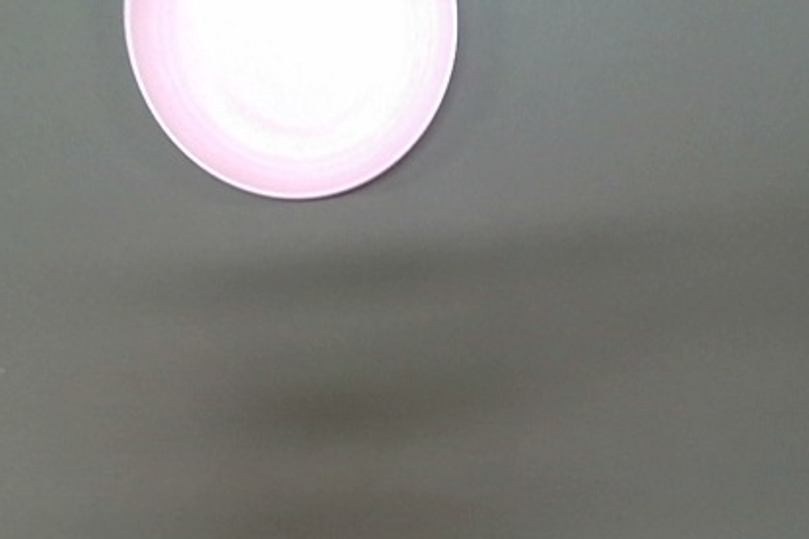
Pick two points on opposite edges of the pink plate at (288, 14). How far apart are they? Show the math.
Real size ≈ 19.6 cm
Edge pixels: (127, 42), (456, 42)
Size in the image = 456 − 127 = 329 px
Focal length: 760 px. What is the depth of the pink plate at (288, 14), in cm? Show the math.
Depth = focal length × real size ÷ size in the image = 760 × 19.6 ÷ 329 = 45.3 cm
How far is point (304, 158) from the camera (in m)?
0.48
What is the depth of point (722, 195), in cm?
48.8
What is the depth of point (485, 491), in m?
0.56
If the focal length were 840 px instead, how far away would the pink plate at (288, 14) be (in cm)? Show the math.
Depth = focal length × real size ÷ size in the image = 840 × 19.6 ÷ 329 = 50.0 cm
